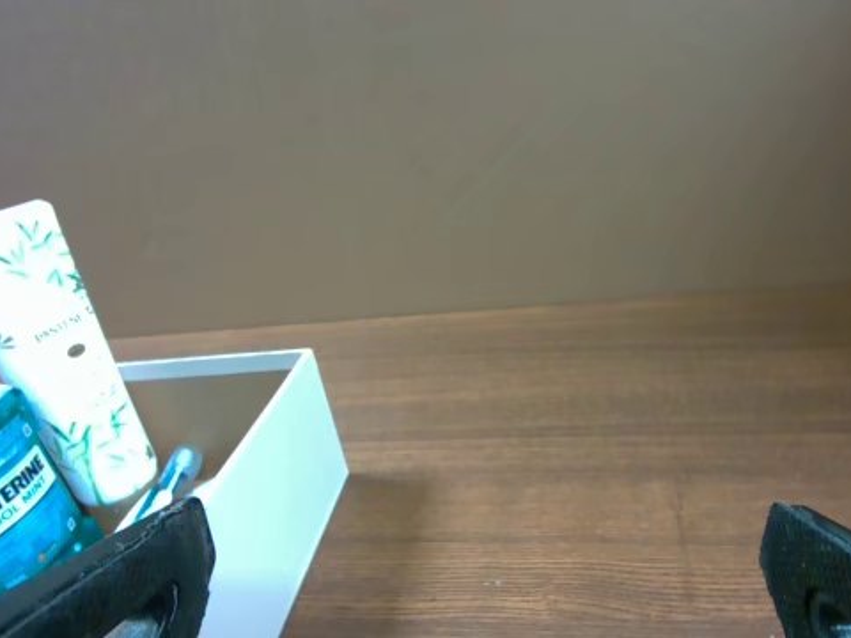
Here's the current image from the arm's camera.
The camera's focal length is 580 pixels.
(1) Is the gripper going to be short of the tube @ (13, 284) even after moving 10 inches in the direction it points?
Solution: Nope.
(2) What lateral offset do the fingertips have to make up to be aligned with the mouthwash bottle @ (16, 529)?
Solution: 9.7 inches left.
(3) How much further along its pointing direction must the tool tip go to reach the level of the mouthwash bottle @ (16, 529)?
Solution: 5.7 inches.
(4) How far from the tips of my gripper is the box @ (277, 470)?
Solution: 9.7 inches.
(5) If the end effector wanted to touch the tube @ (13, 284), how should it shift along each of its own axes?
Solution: 10.6 inches left, 1.7 inches down and 8.6 inches forward.
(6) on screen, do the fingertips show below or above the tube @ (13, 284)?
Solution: Below.
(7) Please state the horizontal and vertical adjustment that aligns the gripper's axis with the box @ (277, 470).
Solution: 4.7 inches left and 5.1 inches down.
